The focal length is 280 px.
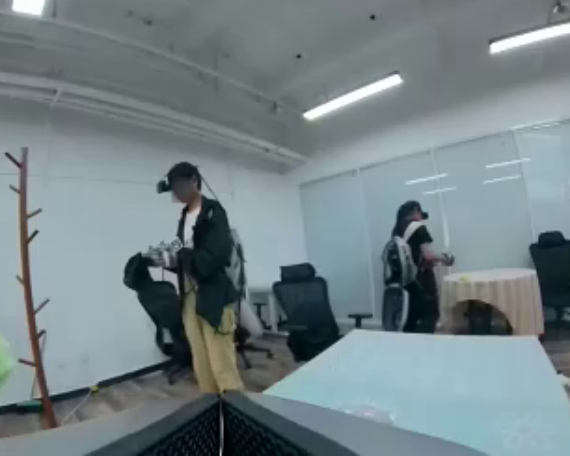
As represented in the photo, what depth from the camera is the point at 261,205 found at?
4.091 metres

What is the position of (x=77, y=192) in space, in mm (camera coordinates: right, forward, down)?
(-1863, 2122, -360)

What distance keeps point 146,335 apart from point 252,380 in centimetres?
112.8

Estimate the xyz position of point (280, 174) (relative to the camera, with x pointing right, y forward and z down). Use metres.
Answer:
(-0.066, 4.584, -0.880)

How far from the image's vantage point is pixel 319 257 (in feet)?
13.958

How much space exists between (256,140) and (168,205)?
1.361m

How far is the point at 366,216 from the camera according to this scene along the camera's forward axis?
3879 mm

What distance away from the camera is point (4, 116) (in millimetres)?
1646

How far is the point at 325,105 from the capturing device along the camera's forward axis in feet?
9.989

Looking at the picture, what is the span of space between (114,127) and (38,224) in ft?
4.199

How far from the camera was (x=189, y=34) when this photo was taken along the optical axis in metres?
2.518

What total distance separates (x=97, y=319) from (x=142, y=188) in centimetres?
138.9

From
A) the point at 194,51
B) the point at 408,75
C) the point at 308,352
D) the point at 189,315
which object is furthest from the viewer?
the point at 408,75

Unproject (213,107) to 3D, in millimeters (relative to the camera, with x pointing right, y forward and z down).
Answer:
(-878, 3411, -1575)

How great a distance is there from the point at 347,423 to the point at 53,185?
109.79 inches

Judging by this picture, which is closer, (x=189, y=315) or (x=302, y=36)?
(x=189, y=315)

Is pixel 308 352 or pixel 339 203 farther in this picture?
pixel 339 203

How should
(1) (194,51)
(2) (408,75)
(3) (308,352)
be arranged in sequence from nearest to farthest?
1. (3) (308,352)
2. (1) (194,51)
3. (2) (408,75)

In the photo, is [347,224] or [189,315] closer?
[189,315]

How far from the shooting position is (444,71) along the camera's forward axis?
10.703 ft

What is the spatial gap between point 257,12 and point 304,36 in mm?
653

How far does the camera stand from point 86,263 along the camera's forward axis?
2089 mm

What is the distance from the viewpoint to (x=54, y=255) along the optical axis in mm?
1876
